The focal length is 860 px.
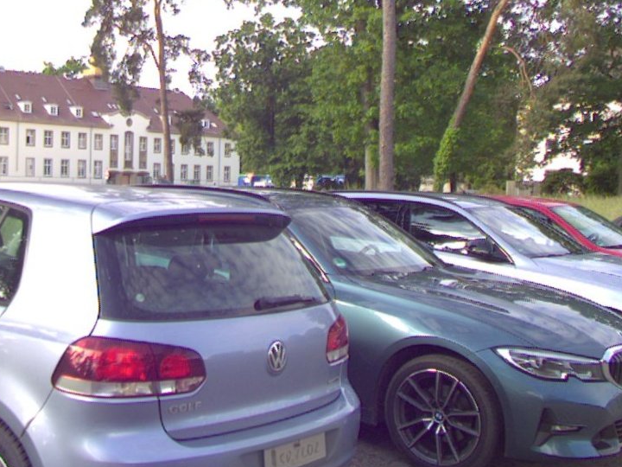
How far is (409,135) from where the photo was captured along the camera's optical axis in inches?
2141

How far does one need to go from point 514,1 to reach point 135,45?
25467 mm

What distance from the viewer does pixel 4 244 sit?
3.28 m

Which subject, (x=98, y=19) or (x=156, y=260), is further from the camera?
(x=98, y=19)

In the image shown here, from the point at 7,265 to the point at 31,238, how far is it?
0.46ft

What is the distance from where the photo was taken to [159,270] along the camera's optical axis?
130 inches

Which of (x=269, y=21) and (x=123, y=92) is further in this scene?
(x=269, y=21)

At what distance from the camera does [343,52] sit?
5363cm

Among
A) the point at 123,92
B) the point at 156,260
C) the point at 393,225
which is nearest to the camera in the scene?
the point at 156,260

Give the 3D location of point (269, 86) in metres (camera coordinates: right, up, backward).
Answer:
(-3.92, 12.71, -77.57)

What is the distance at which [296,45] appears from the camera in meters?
77.8

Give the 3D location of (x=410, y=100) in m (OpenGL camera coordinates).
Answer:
(5.57, 7.46, -51.87)

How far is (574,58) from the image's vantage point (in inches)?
2061

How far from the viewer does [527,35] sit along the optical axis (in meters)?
52.8

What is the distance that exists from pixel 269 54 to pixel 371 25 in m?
30.7

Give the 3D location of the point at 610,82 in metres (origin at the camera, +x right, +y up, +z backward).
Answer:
(18.25, 9.17, -57.99)

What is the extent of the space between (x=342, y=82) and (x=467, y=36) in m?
8.36

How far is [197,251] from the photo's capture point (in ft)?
11.5

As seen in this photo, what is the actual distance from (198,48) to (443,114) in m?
18.1

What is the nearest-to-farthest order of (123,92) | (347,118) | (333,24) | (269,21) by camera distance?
(333,24) < (347,118) < (123,92) < (269,21)

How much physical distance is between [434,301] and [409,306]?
0.15 m

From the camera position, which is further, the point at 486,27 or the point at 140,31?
the point at 140,31

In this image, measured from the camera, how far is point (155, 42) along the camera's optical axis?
61.8 metres
